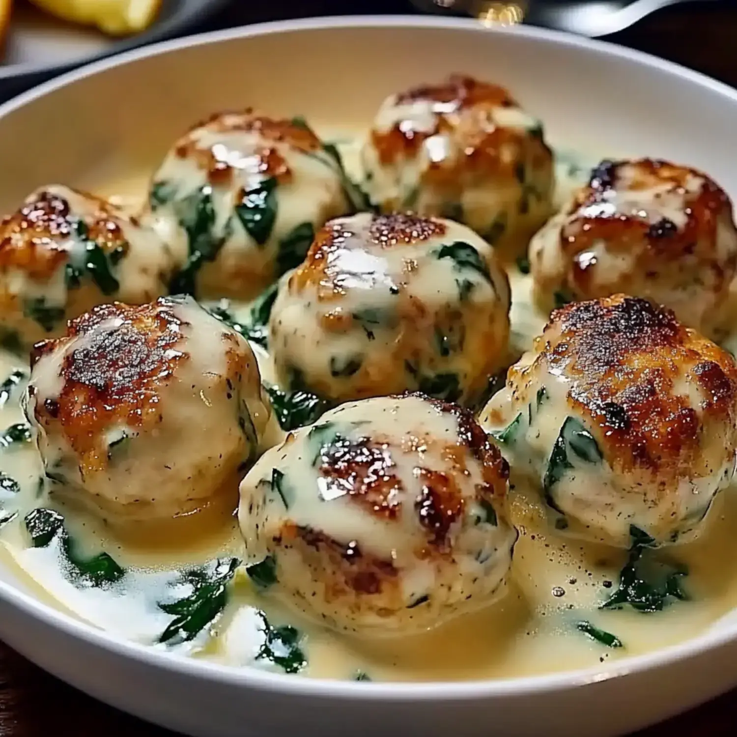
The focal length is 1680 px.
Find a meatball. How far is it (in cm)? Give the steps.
Pixel: (380, 516)
Edge pixels: (241, 529), (504, 507)
Size in the image = √((504 − 241)² + (529 − 507)²) = 264 px
Actual size ≈ 4.2 cm
Depth = focal length × actual size / size in the image = 1680 × 4.2 / 264 = 26.7 cm
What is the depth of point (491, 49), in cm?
38.9
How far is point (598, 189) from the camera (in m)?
0.324
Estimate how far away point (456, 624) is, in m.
0.272
